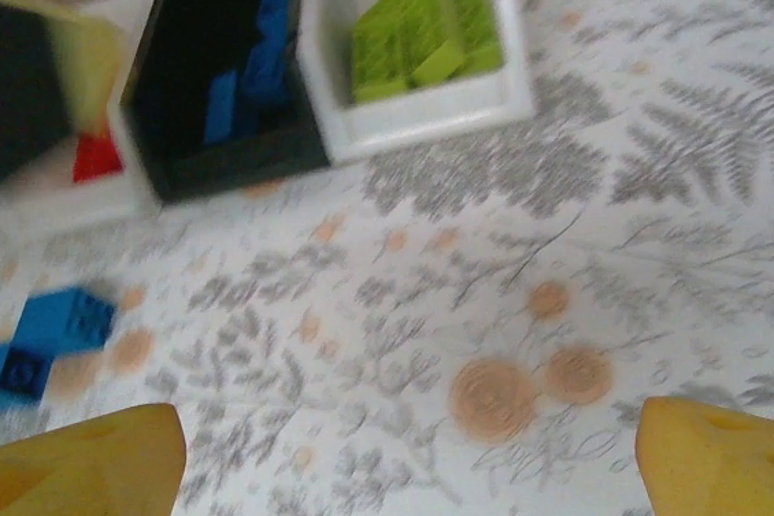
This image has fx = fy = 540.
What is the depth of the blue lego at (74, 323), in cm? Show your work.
True size ≈ 5.2 cm
Edge pixels: (24, 311), (110, 333)
Size in pixels = √((110 - 24)² + (333 - 311)²) = 89 px
Depth = focal length × true size / size in pixels = 540 × 5.2 / 89 = 31.6 cm
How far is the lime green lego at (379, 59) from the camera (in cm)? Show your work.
True size ≈ 3.3 cm
Edge pixels: (353, 63), (403, 56)
Size in pixels = √((403 - 353)² + (63 - 56)²) = 50 px
Depth = focal length × true size / size in pixels = 540 × 3.3 / 50 = 35.6 cm
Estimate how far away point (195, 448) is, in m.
0.28
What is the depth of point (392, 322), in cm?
28.4
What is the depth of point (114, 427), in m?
0.08
